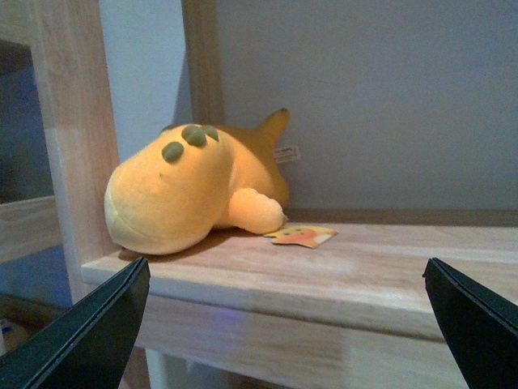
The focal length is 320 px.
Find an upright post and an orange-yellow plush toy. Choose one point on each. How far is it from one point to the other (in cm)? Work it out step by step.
Upright post: at (77, 138), depth ~ 30.1 cm
Orange-yellow plush toy: at (191, 191), depth ~ 28.3 cm
Offset in the image plane ~ 12.3 cm
Depth offset = 30.1 - 28.3 = 1.8 cm
Distance = sqrt(offset in the image plane**2 + depth offset**2) = sqrt(12.3**2 + 1.8**2) = 12.4 cm
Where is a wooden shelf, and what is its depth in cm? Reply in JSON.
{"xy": [339, 271], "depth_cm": 23.8}
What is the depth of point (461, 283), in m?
0.085
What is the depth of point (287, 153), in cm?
44.1
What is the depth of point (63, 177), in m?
0.290
